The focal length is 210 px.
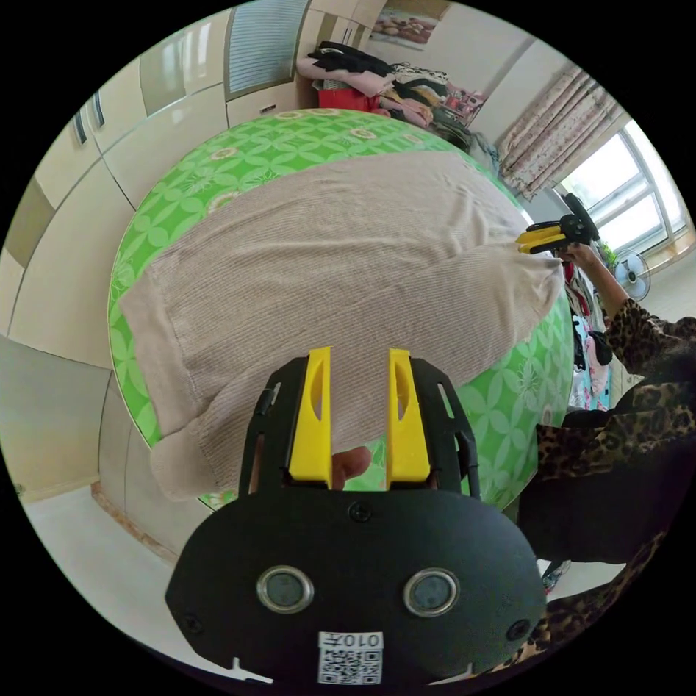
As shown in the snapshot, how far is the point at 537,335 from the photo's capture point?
0.317 meters

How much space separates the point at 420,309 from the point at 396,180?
27.9 cm

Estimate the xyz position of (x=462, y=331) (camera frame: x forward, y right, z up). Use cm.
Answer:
(25.0, 15.3, 2.2)

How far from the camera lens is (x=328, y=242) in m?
0.240

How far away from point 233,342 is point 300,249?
5.22 inches

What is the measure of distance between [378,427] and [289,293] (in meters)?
0.170

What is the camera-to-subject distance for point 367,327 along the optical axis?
0.733 ft

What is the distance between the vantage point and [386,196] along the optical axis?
290 millimetres

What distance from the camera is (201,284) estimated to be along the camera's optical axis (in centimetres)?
19.5

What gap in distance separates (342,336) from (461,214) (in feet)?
1.189

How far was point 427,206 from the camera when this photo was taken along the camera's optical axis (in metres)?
0.305

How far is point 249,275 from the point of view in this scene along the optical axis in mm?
209

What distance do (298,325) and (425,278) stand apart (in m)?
0.176

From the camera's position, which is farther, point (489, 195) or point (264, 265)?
point (489, 195)

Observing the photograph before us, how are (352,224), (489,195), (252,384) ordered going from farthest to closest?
(489,195)
(352,224)
(252,384)

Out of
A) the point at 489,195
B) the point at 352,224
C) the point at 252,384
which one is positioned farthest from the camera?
the point at 489,195

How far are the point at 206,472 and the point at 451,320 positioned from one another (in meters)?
0.336

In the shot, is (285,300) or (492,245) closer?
(285,300)

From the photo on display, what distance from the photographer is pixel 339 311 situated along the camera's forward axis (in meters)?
0.221

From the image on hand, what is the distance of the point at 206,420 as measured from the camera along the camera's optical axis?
0.539ft

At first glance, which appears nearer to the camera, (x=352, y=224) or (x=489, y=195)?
(x=352, y=224)

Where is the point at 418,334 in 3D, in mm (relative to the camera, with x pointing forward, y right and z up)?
(235, 83, 16)

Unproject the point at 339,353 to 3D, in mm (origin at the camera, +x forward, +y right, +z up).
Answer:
(212, -9, -5)
